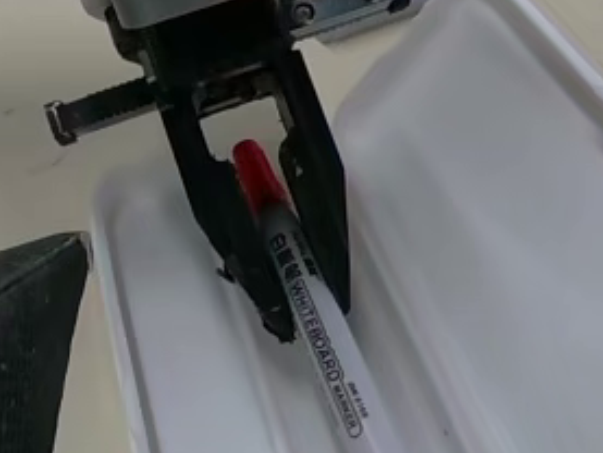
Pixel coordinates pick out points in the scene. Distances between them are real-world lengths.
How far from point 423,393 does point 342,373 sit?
32mm

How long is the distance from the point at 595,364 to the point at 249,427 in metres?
0.097

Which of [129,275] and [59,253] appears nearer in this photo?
[59,253]

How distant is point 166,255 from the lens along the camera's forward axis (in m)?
0.291

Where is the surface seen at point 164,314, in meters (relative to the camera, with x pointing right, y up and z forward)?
(-0.043, -0.028, 0.275)

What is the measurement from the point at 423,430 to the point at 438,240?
0.191ft

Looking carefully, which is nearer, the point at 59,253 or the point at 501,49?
the point at 59,253

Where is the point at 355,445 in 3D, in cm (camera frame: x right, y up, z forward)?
(1.5, -5.8, 23.4)

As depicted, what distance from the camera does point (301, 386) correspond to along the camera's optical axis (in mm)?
259

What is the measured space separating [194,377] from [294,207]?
5.9 cm

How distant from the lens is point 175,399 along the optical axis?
256 mm

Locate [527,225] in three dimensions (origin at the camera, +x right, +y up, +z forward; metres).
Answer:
(0.065, 0.000, 0.246)

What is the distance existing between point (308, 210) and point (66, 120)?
0.077 meters

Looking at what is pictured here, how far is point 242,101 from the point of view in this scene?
255mm

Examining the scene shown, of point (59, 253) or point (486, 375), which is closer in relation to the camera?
point (59, 253)

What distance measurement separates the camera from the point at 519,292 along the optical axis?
0.803 feet

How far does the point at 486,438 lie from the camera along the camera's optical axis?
0.807 ft

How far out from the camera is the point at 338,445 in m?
0.247

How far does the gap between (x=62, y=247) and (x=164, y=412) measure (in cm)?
16.7

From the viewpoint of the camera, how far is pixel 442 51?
0.291 meters

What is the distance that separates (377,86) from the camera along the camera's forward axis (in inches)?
12.36
